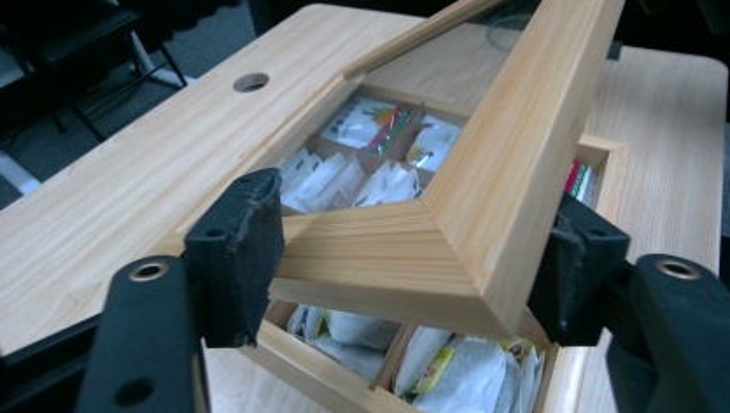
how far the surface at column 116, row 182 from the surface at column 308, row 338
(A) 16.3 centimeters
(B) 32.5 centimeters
B
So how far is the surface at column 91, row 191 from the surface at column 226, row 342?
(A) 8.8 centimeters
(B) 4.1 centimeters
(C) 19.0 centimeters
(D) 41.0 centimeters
D
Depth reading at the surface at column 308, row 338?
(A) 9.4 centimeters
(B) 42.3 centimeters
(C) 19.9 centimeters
C
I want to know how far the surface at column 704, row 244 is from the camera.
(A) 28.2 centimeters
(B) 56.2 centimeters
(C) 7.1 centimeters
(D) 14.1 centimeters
A
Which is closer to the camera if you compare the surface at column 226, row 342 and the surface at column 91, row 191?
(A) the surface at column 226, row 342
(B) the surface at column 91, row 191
A
